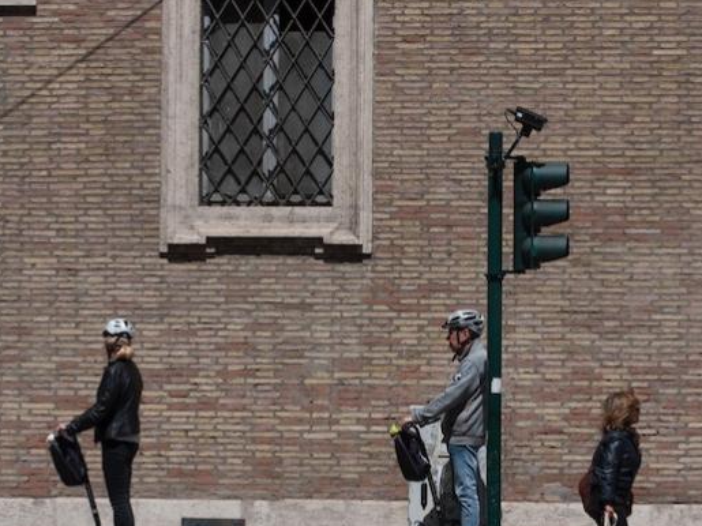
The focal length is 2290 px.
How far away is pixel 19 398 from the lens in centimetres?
1780

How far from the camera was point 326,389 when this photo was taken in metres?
17.5

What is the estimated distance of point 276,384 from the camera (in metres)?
17.6

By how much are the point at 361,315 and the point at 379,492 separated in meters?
1.36

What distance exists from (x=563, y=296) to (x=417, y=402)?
138 centimetres

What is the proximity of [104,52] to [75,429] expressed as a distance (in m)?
3.57

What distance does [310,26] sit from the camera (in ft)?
59.5

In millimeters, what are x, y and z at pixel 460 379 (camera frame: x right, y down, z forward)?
(748, 799, 15661)

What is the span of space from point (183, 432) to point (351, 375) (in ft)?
4.49

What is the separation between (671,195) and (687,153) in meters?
0.35

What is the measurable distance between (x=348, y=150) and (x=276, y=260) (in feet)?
3.34

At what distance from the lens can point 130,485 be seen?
16.5 metres

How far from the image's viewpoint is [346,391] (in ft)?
57.5

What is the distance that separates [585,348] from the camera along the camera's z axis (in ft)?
56.8

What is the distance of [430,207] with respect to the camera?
57.6 feet

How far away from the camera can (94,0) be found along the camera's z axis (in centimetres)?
1793

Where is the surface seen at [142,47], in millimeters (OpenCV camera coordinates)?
(-1618, -1676, 17903)

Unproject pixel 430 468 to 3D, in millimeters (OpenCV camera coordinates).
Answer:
(555, 1443, 16048)
